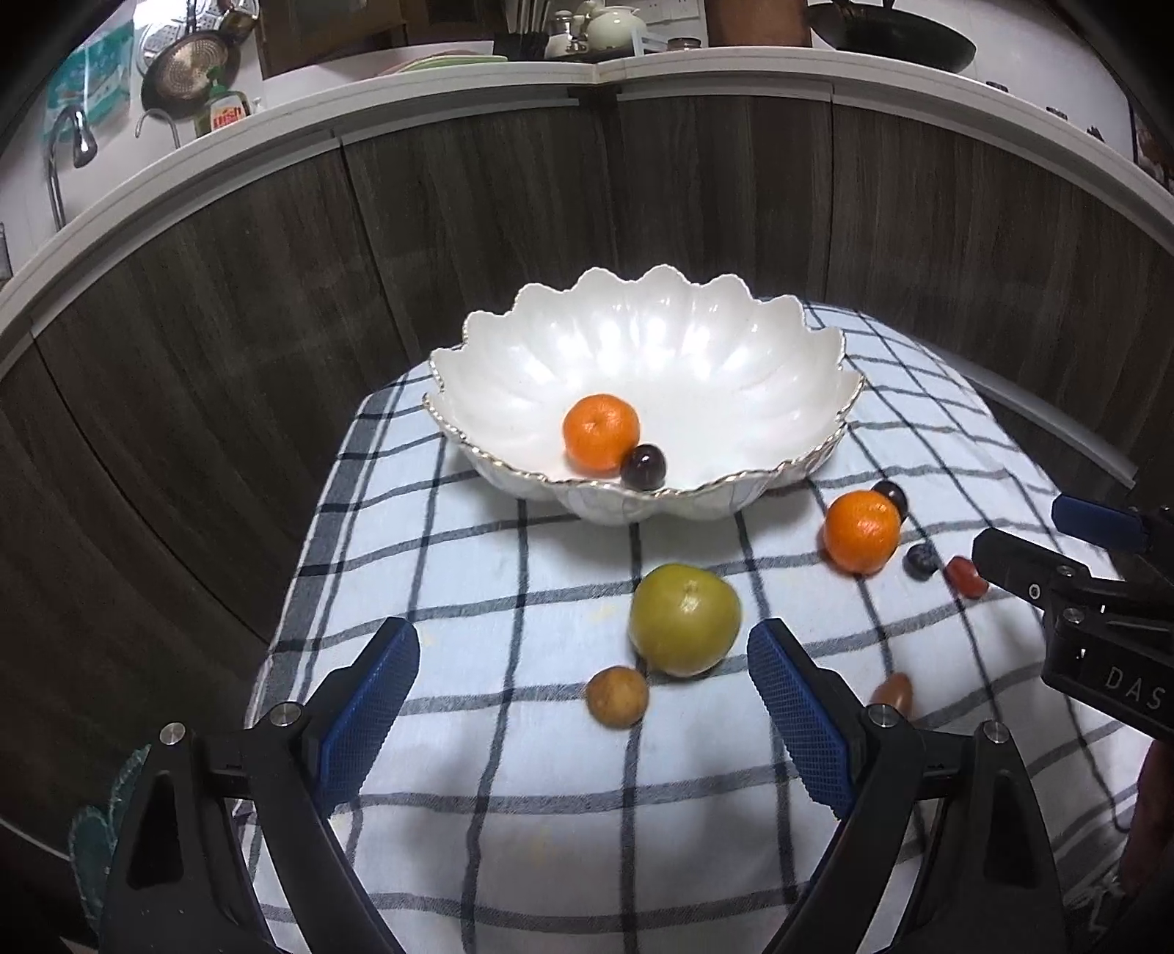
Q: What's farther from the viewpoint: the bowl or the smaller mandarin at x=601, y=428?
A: the bowl
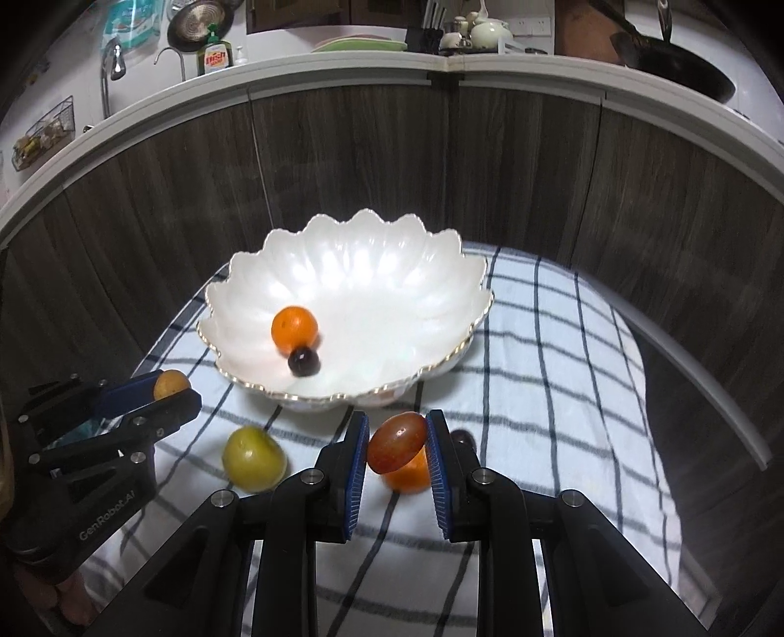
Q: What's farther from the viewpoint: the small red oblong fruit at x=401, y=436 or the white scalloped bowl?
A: the white scalloped bowl
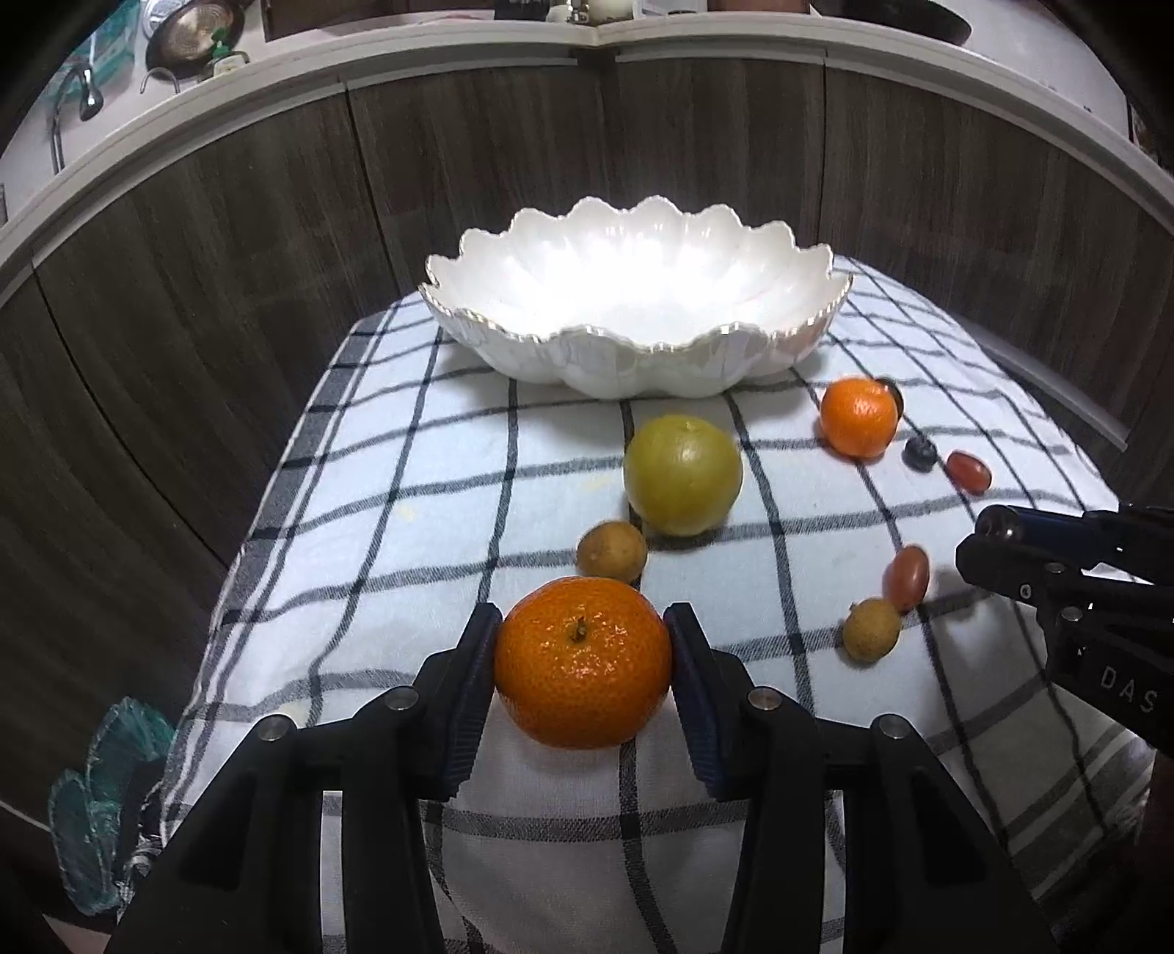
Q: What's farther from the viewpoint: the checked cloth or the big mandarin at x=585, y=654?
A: the checked cloth
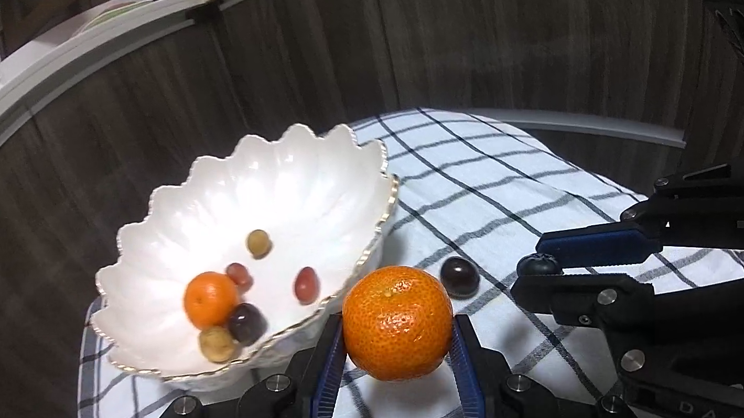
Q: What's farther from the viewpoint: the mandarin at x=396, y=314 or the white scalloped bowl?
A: the white scalloped bowl
